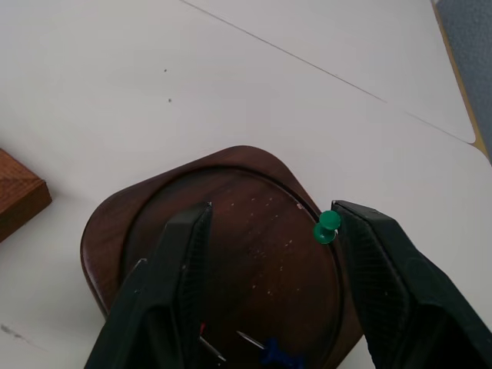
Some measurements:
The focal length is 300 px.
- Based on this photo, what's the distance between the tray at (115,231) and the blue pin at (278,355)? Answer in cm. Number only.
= 7.2
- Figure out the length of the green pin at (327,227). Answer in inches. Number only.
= 0.5
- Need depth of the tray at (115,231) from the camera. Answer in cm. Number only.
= 9.8
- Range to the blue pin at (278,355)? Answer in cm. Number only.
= 10.6
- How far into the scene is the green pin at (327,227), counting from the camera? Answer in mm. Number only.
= 104
